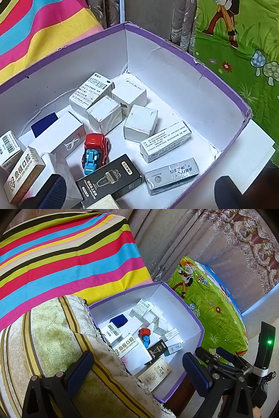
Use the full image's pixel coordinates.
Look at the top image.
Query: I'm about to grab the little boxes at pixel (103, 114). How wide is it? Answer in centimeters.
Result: 5.1 centimeters
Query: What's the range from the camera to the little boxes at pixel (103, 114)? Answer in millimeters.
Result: 296 millimeters
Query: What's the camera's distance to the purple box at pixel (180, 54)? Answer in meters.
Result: 0.276 meters
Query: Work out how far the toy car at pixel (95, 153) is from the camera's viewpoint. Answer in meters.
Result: 0.276 meters
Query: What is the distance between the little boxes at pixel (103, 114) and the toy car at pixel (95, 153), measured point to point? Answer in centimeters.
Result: 5.6 centimeters
